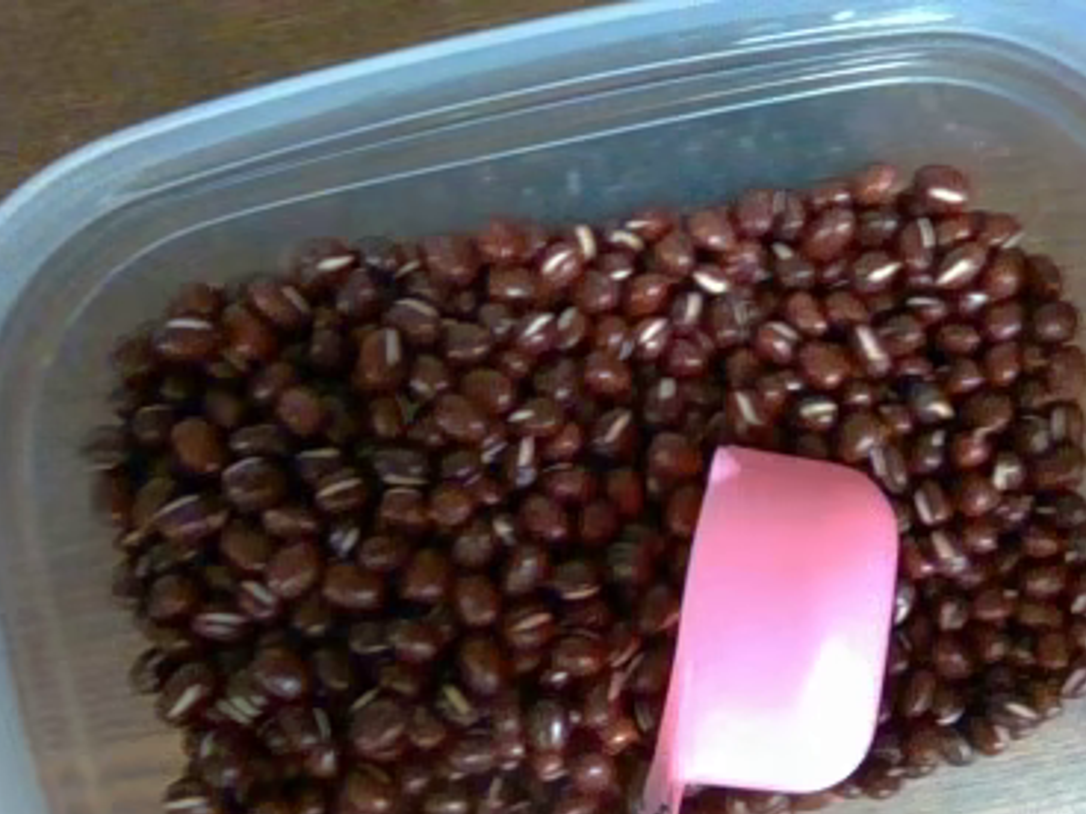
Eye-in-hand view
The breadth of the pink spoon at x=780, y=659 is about 25 mm.
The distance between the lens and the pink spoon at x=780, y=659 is 109 mm.
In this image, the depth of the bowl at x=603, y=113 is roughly 116 mm.
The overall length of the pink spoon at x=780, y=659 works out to 41 mm.
